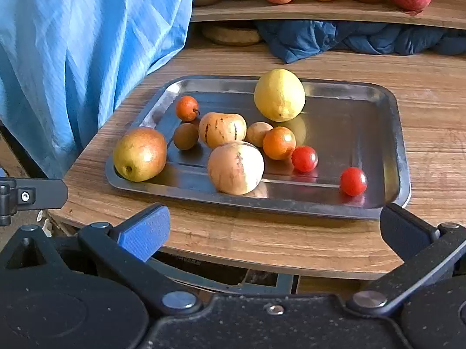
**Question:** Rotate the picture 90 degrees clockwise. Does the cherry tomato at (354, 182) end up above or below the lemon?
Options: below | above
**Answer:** below

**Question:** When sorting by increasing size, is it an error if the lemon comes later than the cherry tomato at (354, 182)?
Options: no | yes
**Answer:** no

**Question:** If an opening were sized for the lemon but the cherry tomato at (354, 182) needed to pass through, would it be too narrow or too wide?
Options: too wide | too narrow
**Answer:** too wide

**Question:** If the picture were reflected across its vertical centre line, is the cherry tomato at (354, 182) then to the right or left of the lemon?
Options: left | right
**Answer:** left

